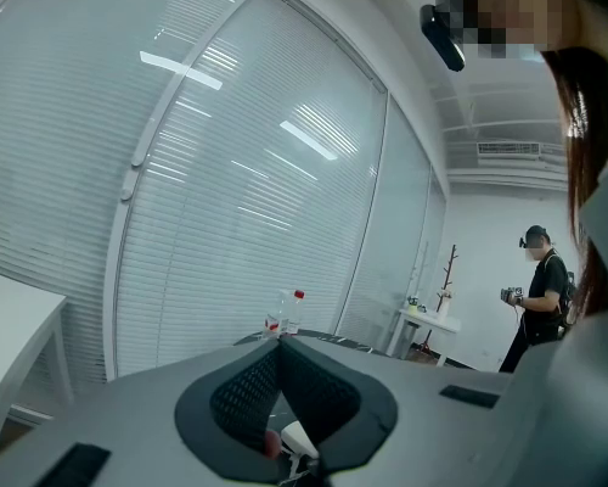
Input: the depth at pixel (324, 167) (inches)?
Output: 31.6 in.
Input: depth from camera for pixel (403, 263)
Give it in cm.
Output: 151.8 cm.
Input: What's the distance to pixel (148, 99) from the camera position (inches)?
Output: 13.0 in.
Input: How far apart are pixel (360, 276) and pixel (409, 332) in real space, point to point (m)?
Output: 1.603 m.
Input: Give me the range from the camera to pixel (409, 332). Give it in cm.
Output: 200.8 cm.
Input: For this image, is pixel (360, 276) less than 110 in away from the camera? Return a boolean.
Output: True
